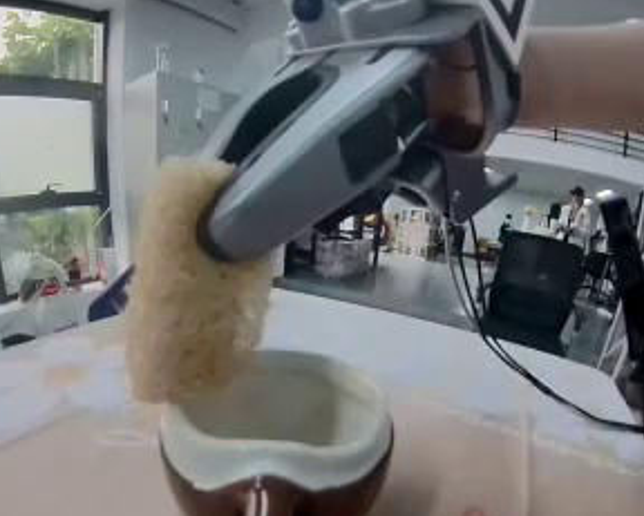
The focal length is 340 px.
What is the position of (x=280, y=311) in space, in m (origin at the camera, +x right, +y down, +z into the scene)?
(-0.057, 0.073, 0.467)

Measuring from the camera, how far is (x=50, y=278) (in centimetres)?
182.7

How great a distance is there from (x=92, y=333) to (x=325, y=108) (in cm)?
36.0

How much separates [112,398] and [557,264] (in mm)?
2006

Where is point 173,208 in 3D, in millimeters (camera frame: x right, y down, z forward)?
(-50, -19, 112)

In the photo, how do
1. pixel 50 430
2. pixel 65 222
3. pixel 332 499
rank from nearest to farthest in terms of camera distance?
pixel 332 499, pixel 50 430, pixel 65 222

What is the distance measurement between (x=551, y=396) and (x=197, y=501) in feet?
1.107

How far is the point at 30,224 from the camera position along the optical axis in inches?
73.84

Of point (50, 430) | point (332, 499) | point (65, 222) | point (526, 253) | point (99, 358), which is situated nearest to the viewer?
point (332, 499)

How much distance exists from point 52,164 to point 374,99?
8.961ft

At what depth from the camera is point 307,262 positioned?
3.292 metres

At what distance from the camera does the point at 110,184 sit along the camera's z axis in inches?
91.25

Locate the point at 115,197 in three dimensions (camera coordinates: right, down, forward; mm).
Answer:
(-1490, -527, 2294)

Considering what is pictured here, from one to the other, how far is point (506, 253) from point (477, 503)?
1897 mm

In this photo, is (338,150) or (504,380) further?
(504,380)

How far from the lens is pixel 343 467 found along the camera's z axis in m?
0.103

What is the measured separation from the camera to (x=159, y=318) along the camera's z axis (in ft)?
0.359

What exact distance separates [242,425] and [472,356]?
0.318m

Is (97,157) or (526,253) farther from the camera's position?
(97,157)

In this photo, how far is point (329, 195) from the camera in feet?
0.409

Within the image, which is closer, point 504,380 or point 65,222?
point 504,380

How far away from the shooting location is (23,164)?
1821mm

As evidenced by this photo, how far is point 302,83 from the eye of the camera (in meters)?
0.159
